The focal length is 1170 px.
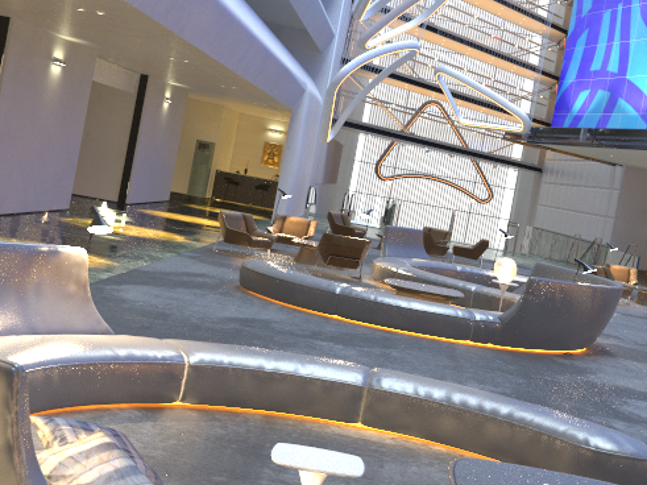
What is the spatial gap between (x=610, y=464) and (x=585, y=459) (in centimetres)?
17

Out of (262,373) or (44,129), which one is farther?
(44,129)

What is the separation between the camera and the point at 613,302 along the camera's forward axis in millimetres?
15927

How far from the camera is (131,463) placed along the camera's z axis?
4.63m

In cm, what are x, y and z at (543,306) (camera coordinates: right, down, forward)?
(281, 81, 1486)

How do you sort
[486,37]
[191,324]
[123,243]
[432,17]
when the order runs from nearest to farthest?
1. [191,324]
2. [123,243]
3. [432,17]
4. [486,37]

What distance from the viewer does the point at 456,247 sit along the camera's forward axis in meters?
30.5

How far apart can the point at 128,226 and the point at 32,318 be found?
1595cm

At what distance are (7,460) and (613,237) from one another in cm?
4710

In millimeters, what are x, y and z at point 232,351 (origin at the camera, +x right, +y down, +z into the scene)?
(-670, 801, 8758)

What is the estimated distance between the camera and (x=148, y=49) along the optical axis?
856 inches

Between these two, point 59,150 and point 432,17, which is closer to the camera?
point 59,150

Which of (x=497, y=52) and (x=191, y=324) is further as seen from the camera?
(x=497, y=52)

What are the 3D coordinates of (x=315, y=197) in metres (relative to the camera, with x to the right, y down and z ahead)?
(-0.31, -1.84, 47.06)

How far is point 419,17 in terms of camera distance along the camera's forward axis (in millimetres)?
35067

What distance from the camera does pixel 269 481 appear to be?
6990mm

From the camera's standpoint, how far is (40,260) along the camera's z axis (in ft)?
27.3

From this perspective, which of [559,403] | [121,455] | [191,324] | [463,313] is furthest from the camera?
[463,313]

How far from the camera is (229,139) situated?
4614cm

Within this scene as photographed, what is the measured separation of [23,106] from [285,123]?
26482mm

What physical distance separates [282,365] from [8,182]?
45.4ft

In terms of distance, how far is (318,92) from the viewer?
41966 millimetres

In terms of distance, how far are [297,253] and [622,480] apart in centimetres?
1695
